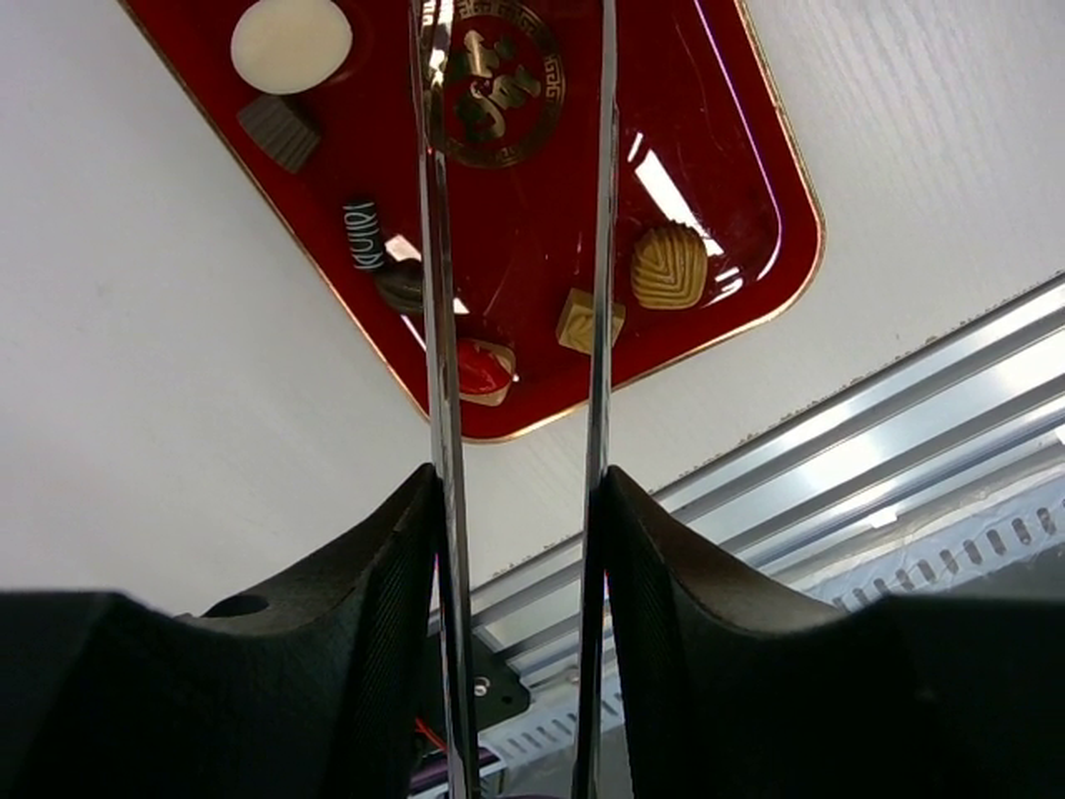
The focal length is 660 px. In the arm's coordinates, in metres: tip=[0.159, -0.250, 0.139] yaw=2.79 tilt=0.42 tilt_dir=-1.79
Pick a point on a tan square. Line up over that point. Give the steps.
Tan square: pixel (574, 328)
Going straight down, the gripper lands at: (541, 307)
Gap right in the image ≈ 0.013 m
Gap up in the image ≈ -0.004 m
Image right, in the arm's axes = (cos(yaw), sin(yaw)) = (cos(2.79), sin(2.79)) = (-0.939, 0.344)
Image up, in the arm's axes = (-sin(yaw), cos(yaw)) = (-0.344, -0.939)
Move = gap right × image right + gap up × image up = 0.013 × (-0.939, 0.344) + (-0.004) × (-0.344, -0.939) = (-0.011, 0.008) m
Goal = tip + move = (0.159, -0.250) + (-0.011, 0.008) = (0.148, -0.242) m
Distance to move = √((-0.011)² + 0.008²) = 0.014 m
Already lined up (within 0.02 m)? 0.014 < 0.02, so yes
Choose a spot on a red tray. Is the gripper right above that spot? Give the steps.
Red tray: pixel (708, 150)
Going straight down, the gripper lands at: (541, 307)
Gap right in the image ≈ 0.059 m
Gap up in the image ≈ 0.061 m
Image right, in the arm's axes = (cos(yaw), sin(yaw)) = (cos(2.79), sin(2.79)) = (-0.939, 0.344)
Image up, in the arm's axes = (-sin(yaw), cos(yaw)) = (-0.344, -0.939)
Move = gap right × image right + gap up × image up = 0.059 × (-0.939, 0.344) + 0.061 × (-0.344, -0.939) = (-0.076, -0.037) m
Goal = tip + move = (0.159, -0.250) + (-0.076, -0.037) = (0.083, -0.287) m
Distance to move = √((-0.076)² + (-0.037)²) = 0.085 m
Lined up (within 0.02 m)? 0.085 ≥ 0.02, so no
